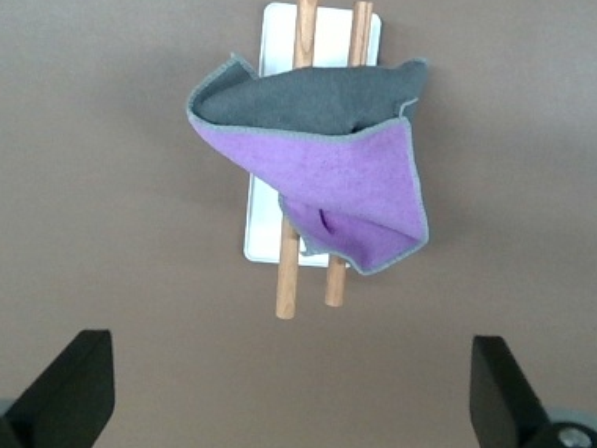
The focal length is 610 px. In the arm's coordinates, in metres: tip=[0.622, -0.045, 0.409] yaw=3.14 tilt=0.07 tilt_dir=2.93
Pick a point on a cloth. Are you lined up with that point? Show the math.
Cloth: pixel (318, 132)
Spot straight below the gripper: (290, 190)
Gap right in the picture ~ 0.020 m
Gap up in the picture ~ 0.041 m
Picture right, in the arm's axes = (cos(yaw), sin(yaw)) = (cos(3.14), sin(3.14)) = (-1.000, 0.002)
Picture up, in the arm's axes = (-sin(yaw), cos(yaw)) = (-0.002, -1.000)
Move = gap right * picture right + gap up * picture up = 0.020 * (-1.000, 0.002) + 0.041 * (-0.002, -1.000) = (-0.020, -0.041) m
Target = tip + move = (0.622, -0.045) + (-0.020, -0.041) = (0.602, -0.086) m
Length of the move = sqrt((-0.020)**2 + (-0.041)**2) = 0.046 m
Lined up (within 0.02 m)? 0.046 >= 0.02, so no
